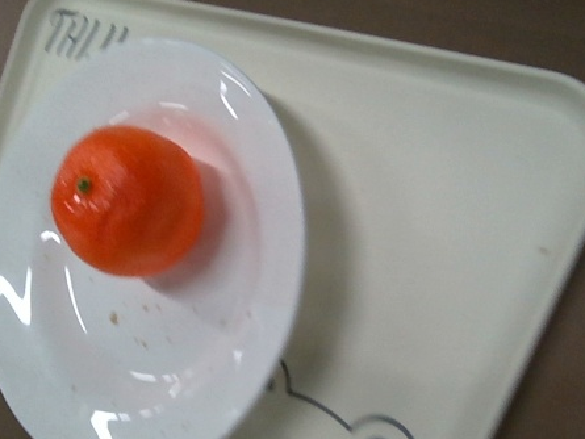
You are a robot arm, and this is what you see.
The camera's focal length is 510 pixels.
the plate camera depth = 24 cm
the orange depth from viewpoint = 22 cm
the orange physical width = 7 cm
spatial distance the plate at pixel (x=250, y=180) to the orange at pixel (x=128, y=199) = 6 cm
